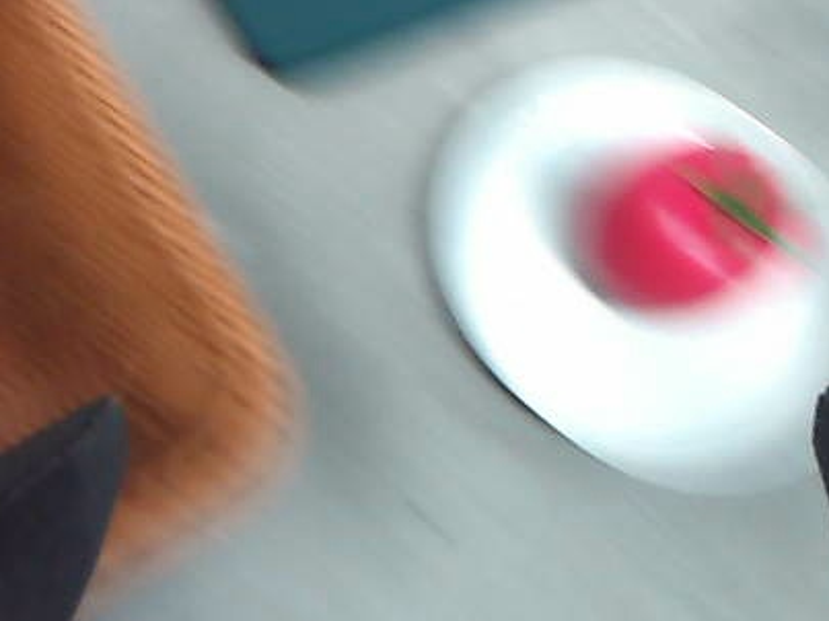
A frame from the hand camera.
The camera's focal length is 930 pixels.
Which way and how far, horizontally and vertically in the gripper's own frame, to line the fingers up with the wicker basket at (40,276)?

Left by 0.154 m, down by 0.072 m.

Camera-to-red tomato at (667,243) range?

About 0.348 m.

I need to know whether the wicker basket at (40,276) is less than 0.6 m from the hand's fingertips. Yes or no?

Yes.

